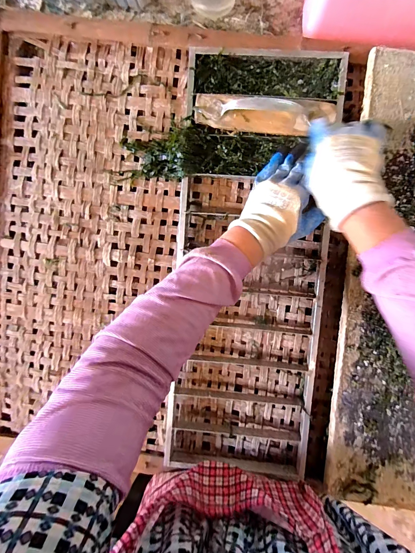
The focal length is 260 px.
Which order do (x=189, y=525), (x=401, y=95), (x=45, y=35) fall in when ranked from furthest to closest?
(x=45, y=35) → (x=401, y=95) → (x=189, y=525)

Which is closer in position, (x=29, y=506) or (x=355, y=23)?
(x=29, y=506)

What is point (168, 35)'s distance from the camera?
389 millimetres

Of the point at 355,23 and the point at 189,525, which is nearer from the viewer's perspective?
the point at 189,525

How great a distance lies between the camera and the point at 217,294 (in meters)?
0.308

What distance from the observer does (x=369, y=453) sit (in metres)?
0.450

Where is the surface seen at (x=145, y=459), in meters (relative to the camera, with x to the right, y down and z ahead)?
(-0.106, 0.329, 0.553)

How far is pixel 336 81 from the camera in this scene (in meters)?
0.346

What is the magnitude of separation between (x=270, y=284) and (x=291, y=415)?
24.3cm

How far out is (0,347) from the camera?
564 millimetres

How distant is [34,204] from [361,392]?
2.123ft

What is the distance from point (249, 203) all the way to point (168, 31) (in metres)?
0.321

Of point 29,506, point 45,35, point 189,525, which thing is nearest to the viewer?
point 29,506

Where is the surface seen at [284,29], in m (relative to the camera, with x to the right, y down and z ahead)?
(0.153, -0.492, 0.436)

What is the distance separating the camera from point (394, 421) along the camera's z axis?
435mm

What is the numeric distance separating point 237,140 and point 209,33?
0.193 meters

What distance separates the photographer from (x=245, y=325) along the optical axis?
0.477m

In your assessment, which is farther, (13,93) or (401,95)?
(13,93)

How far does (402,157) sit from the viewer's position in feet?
1.131

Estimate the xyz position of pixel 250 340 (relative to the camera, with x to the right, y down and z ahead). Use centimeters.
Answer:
(8.3, 10.8, 48.1)

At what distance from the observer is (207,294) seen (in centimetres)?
30.3

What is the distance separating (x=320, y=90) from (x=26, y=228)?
55.5cm

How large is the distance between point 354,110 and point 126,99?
38.4cm
